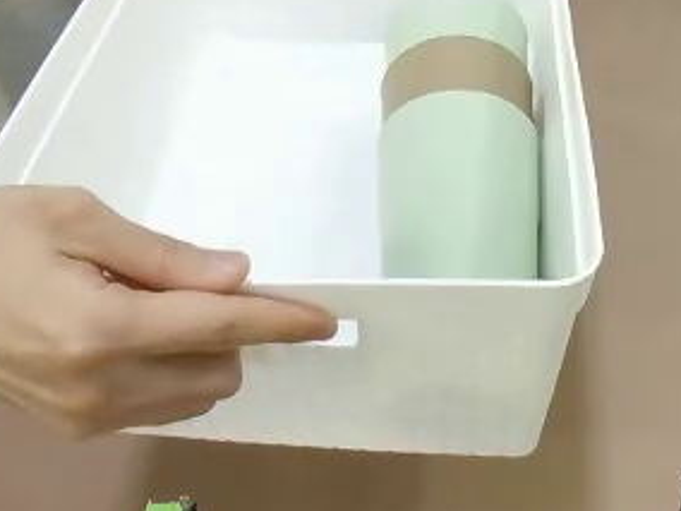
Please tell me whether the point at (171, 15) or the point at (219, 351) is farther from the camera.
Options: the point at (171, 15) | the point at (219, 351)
the point at (171, 15)
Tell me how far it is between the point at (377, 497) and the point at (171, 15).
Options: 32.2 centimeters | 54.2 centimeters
32.2 centimeters
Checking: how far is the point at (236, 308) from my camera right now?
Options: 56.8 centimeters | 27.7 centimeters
27.7 centimeters
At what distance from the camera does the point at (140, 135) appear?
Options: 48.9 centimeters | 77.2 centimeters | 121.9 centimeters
48.9 centimeters
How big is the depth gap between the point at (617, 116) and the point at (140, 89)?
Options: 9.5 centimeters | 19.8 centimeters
19.8 centimeters
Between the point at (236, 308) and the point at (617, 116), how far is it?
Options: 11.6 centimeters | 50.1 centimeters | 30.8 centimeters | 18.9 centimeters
50.1 centimeters
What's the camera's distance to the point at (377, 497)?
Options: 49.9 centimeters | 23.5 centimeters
49.9 centimeters
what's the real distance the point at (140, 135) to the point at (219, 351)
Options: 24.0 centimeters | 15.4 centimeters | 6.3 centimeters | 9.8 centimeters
24.0 centimeters
